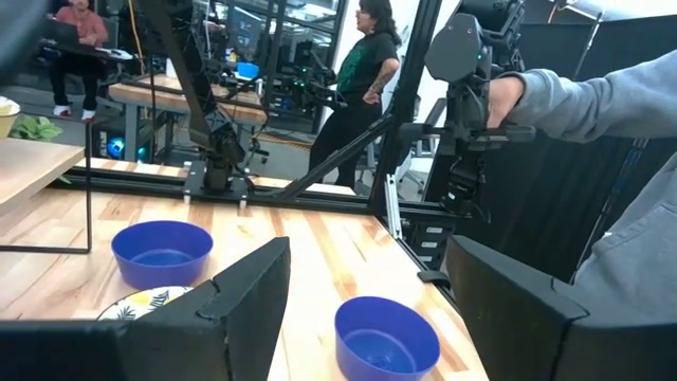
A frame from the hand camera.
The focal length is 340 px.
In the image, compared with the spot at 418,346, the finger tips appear higher.
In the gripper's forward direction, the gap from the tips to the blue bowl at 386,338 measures 10in.
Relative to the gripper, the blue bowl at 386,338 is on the right.
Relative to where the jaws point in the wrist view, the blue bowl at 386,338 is 11in down.
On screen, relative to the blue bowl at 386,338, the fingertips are higher.
